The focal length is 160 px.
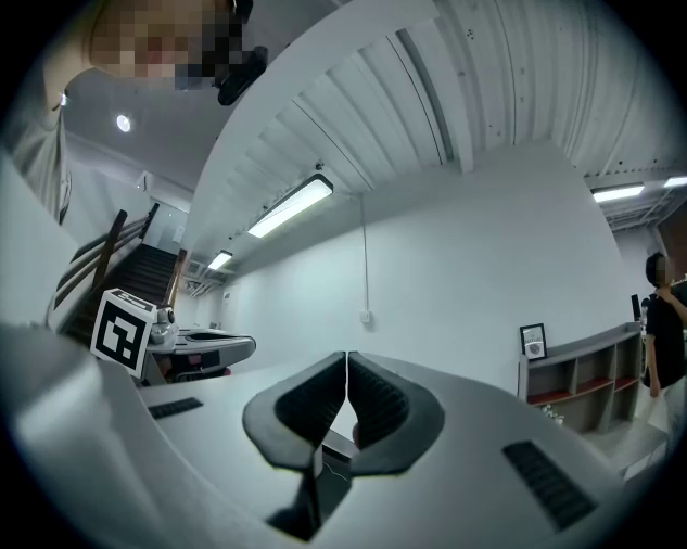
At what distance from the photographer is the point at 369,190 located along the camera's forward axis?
1.608 meters

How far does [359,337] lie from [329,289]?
0.559 meters

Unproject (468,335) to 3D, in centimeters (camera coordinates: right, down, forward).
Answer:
(75.0, 37.0, 81.2)

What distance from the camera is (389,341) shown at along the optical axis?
1.107 meters

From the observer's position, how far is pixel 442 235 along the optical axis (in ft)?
3.482

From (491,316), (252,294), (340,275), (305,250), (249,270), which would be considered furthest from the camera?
(249,270)

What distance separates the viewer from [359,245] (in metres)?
1.494

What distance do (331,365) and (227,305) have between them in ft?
14.294

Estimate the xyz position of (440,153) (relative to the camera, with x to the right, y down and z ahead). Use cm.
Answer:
(84.5, -106.1, 111.6)

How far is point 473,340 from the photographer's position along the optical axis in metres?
0.786

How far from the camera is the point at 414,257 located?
1158 millimetres

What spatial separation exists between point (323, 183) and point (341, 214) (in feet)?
2.227

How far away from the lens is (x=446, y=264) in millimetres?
1002

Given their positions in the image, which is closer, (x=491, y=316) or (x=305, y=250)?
(x=491, y=316)

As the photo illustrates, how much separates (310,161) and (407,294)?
140.4 centimetres

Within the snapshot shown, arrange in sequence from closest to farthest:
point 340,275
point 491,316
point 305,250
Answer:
point 491,316, point 340,275, point 305,250

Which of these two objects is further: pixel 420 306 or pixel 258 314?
pixel 258 314

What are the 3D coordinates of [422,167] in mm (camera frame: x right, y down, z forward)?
(739, -1000, 1282)

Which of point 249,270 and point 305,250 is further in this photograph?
point 249,270

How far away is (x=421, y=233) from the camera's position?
1.163 m

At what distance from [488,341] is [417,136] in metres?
1.554

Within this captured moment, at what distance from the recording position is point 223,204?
1.750 meters

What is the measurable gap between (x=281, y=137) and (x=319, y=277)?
4.425ft
